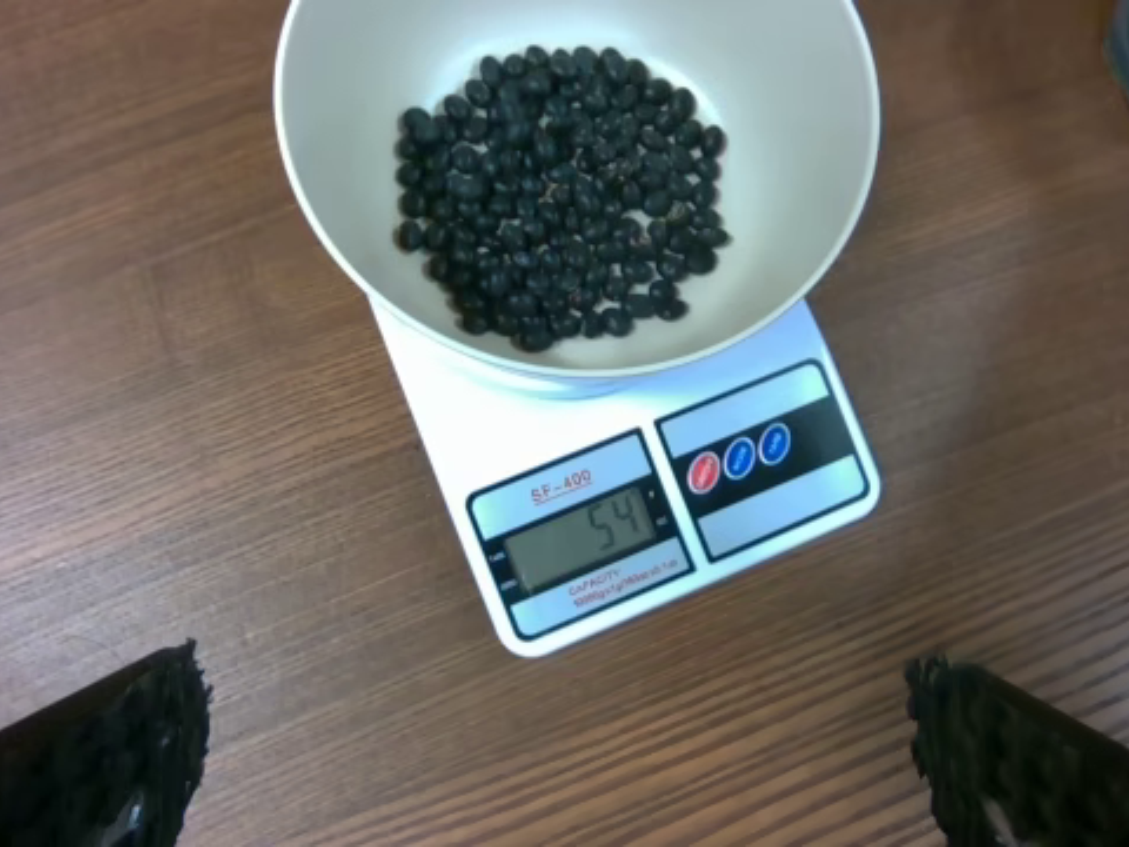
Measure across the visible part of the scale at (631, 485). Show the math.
Real span ~ 15.1 cm
Opposite edges: (439, 487), (822, 341)
Apparent span = sqrt((822 - 439)**2 + (487 - 341)**2) = 410 px
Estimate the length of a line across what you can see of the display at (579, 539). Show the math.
Real span ~ 5.2 cm
Opposite edges: (513, 568), (647, 511)
Apparent span = sqrt((647 - 513)**2 + (568 - 511)**2) = 146 px
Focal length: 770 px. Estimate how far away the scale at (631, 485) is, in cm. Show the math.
Depth = focal length * real span / apparent span = 770 * 15.1 / 410 = 28.4 cm
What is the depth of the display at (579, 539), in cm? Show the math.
Depth = focal length * real span / apparent span = 770 * 5.2 / 146 = 27.4 cm
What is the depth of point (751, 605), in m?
0.289
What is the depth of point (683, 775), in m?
0.277
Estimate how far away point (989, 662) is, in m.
0.292
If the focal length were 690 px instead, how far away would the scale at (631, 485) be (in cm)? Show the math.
Depth = focal length * real span / apparent span = 690 * 15.1 / 410 = 25.4 cm
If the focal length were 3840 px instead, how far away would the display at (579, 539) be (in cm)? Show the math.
Depth = focal length * real span / apparent span = 3840 * 5.2 / 146 = 136.8 cm
